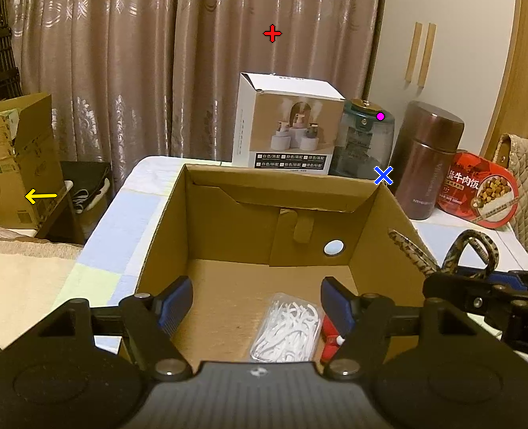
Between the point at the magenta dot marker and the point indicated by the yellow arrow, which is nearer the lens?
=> the point at the magenta dot marker
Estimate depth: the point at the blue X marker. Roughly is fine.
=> 19 inches
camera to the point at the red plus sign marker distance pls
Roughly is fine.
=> 43 inches
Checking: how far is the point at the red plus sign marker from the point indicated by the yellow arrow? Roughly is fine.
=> 44 inches
